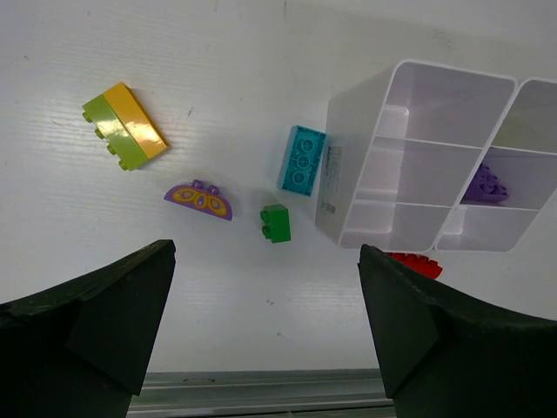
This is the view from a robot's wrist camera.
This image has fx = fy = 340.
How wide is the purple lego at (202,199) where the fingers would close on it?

I'd estimate 0.8 inches.

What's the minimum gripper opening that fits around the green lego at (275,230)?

0.9 inches

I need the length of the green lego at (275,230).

About 1.5 inches, I think.

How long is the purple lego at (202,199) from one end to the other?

2.1 inches, roughly.

